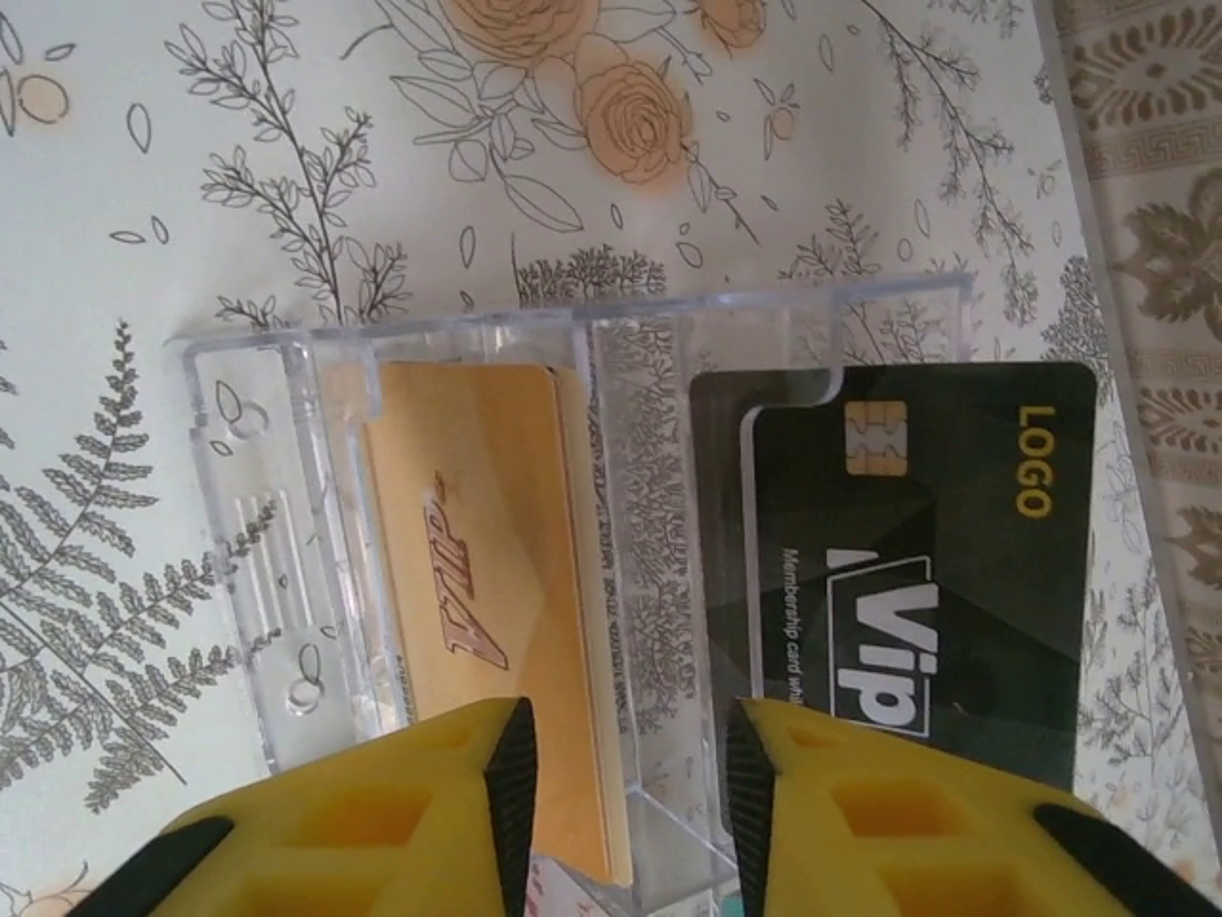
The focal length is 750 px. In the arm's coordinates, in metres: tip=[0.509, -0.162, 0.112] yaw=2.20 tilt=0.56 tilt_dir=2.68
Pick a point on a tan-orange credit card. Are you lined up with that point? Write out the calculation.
Tan-orange credit card: pixel (464, 444)
Where the gripper would land: (567, 668)
Gap right in the image ≈ -0.008 m
Gap up in the image ≈ 0.032 m
Image right, in the arm's axes = (cos(yaw), sin(yaw)) = (cos(2.20), sin(2.20)) = (-0.589, 0.808)
Image up, in the arm's axes = (-sin(yaw), cos(yaw)) = (-0.808, -0.589)
Move = gap right * image right + gap up * image up = -0.008 * (-0.589, 0.808) + 0.032 * (-0.808, -0.589) = (-0.021, -0.025) m
New position = tip + move = (0.509, -0.162) + (-0.021, -0.025) = (0.488, -0.187) m
Distance to move = sqrt((-0.021)^2 + (-0.025)^2) = 0.033 m
Lined up (within 0.02 m)? 0.033 >= 0.02, so no
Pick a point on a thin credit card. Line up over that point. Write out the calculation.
Thin credit card: pixel (919, 505)
Where the gripper would land: (567, 668)
Gap right in the image ≈ 0.045 m
Gap up in the image ≈ 0.024 m
Image right, in the arm's axes = (cos(yaw), sin(yaw)) = (cos(2.20), sin(2.20)) = (-0.589, 0.808)
Image up, in the arm's axes = (-sin(yaw), cos(yaw)) = (-0.808, -0.589)
Move = gap right * image right + gap up * image up = 0.045 * (-0.589, 0.808) + 0.024 * (-0.808, -0.589) = (-0.046, 0.022) m
New position = tip + move = (0.509, -0.162) + (-0.046, 0.022) = (0.463, -0.140) m
Distance to move = sqrt((-0.046)^2 + 0.022^2) = 0.051 m
Lined up already (within 0.02 m)? 0.051 >= 0.02, so no
